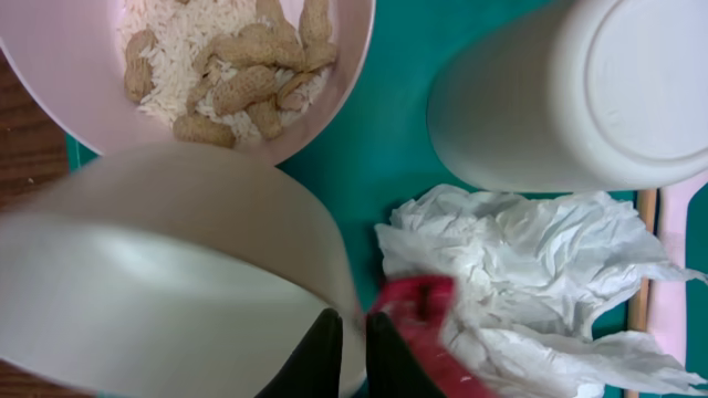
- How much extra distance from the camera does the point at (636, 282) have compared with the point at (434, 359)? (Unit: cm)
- The gap is 2.5 centimetres.
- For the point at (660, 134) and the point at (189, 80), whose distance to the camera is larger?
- Probably the point at (189, 80).
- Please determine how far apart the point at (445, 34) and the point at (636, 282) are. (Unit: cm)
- Around 14.1 centimetres.
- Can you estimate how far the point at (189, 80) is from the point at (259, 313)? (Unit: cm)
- My estimate is 9.8 centimetres.
